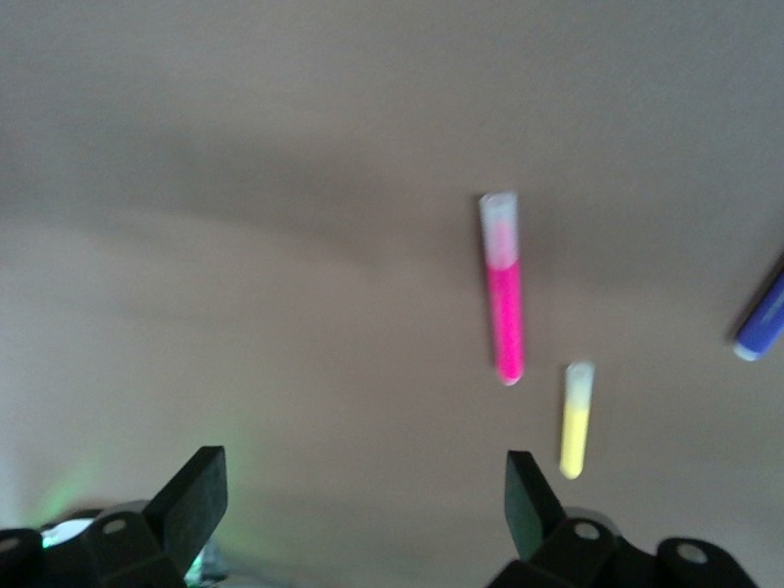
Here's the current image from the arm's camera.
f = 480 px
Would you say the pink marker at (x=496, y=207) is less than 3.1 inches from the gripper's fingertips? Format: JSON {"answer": false}
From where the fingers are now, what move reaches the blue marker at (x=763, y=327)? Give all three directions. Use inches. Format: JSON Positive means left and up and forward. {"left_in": -8.2, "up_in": 1.5, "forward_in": 3.6}
